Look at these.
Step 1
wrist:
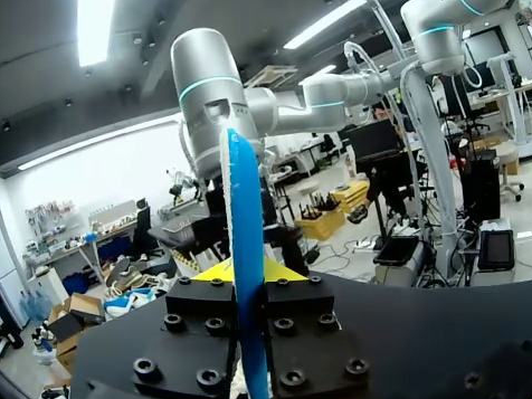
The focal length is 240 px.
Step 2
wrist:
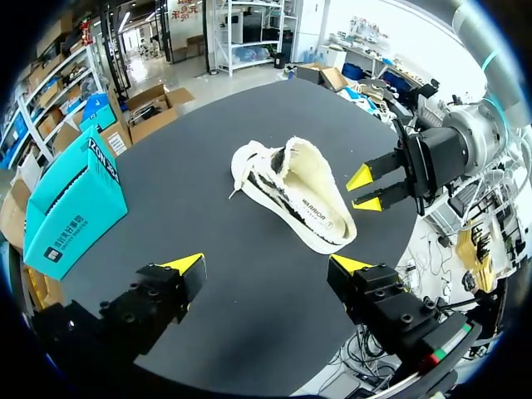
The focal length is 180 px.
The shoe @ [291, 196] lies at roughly 0.2 m from the camera.
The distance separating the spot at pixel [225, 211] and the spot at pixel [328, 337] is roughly 0.3 m.
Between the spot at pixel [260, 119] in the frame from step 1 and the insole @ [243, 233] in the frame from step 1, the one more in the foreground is the insole @ [243, 233] in the frame from step 1.
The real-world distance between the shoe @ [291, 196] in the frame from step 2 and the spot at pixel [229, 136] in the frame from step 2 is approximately 0.3 m.
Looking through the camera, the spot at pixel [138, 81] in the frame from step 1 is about 3.5 m away.
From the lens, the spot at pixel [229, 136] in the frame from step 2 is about 0.4 m away.
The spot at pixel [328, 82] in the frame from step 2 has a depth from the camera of 1.1 m.
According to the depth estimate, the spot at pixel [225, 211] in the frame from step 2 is 0.3 m from the camera.
